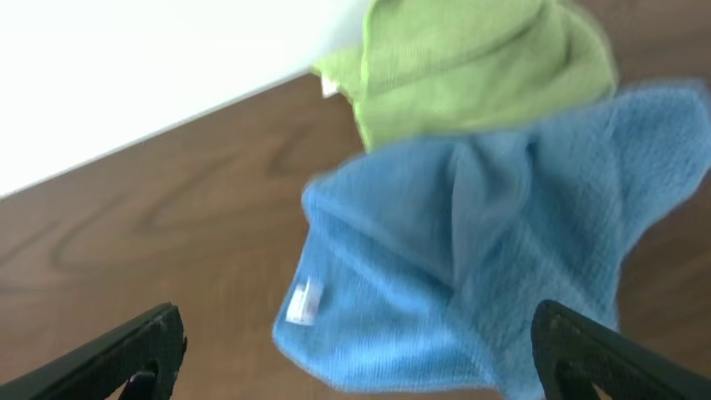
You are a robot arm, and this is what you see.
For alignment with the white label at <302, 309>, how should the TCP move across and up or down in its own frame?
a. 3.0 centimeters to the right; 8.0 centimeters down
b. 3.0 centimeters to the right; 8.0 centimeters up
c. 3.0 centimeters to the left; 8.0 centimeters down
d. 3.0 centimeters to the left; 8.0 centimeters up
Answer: c
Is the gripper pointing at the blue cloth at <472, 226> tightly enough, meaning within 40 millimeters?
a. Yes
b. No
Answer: b
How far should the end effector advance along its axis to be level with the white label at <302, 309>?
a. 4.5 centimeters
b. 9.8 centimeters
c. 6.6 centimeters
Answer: b
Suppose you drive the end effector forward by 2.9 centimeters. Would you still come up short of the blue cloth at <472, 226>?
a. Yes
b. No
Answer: a
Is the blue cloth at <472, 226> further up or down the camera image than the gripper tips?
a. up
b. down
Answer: a
